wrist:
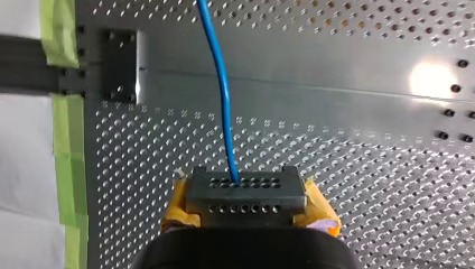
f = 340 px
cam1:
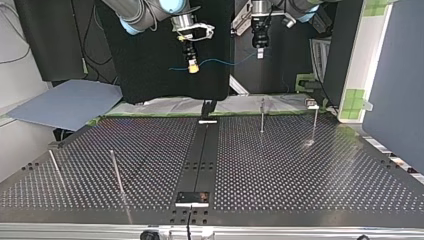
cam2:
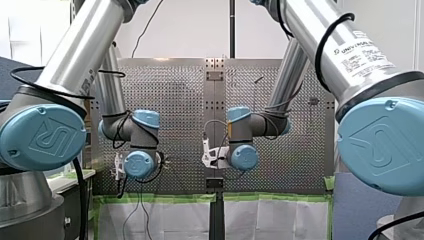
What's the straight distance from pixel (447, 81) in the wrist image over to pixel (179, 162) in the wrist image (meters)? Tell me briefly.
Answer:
Just about 0.373 meters.
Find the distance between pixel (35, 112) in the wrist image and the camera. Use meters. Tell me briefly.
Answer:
It's about 0.518 meters away.
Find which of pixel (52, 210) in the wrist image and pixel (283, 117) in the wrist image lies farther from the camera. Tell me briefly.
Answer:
Farther: pixel (52, 210) in the wrist image
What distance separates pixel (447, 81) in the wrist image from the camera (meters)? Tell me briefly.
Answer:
I'd estimate 0.419 meters.
